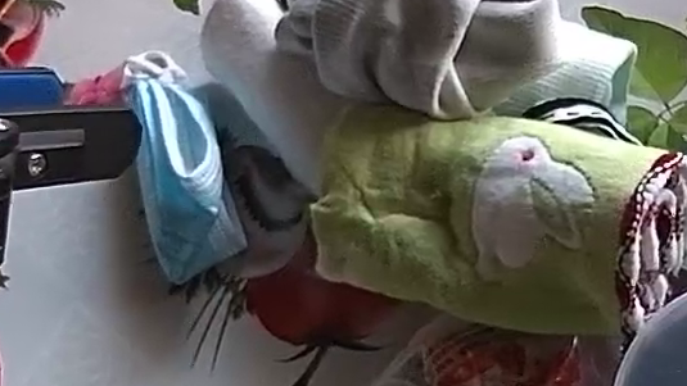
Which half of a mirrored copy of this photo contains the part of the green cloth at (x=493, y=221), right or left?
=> left
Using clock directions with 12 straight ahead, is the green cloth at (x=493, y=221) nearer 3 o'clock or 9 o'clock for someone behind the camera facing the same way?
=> 3 o'clock
